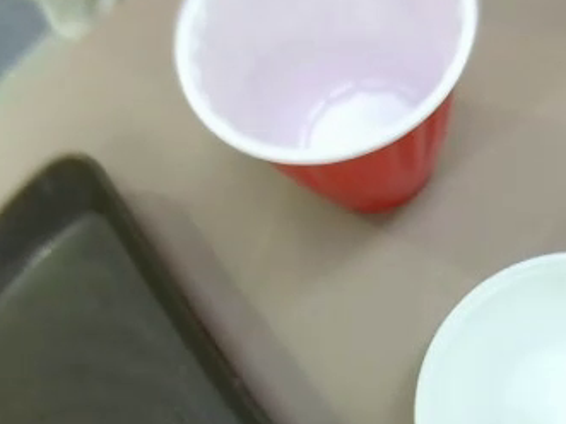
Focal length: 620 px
Prompt: Can you measure pixel column 188, row 327 to pixel column 305, row 115 (cm)?
Response: ~11.4 cm

Prompt: Can you measure pixel column 556, row 173 to pixel column 329, row 139 (cm)?
Response: ~10.7 cm

Prompt: Can you measure pixel column 288, row 161 to pixel column 276, row 373 (cm)?
Response: ~12.4 cm

Prompt: Pixel column 556, row 173: less than 30 cm from camera? Return a boolean.
Response: true

Prompt: Report the depth value at pixel column 305, row 115. (Unit: cm)
Response: Roughly 29.4 cm.

Prompt: At what distance from the camera does pixel column 288, row 161 appear (cm)?
Response: 18.0 cm from the camera.

Prompt: the depth at pixel column 329, row 139 (cm)?
Response: Looks like 29.3 cm.

Prompt: Along the viewing direction, how far away is pixel column 188, row 327 (cm)?
Response: 28.3 cm or so.

